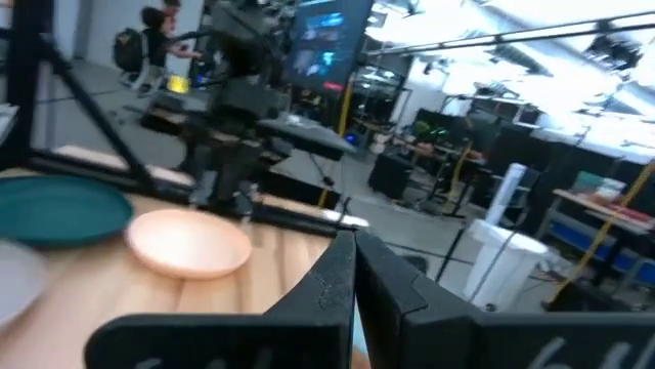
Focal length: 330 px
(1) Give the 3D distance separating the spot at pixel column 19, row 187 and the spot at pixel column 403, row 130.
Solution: 492.0 cm.
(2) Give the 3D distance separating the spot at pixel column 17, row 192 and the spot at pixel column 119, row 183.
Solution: 14.8 cm.
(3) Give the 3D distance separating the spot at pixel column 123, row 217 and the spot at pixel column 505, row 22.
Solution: 503.8 cm.
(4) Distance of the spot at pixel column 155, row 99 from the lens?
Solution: 109.3 cm.
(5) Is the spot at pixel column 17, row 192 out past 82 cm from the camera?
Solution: No.
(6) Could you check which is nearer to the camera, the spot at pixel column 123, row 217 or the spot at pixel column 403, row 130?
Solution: The spot at pixel column 123, row 217.
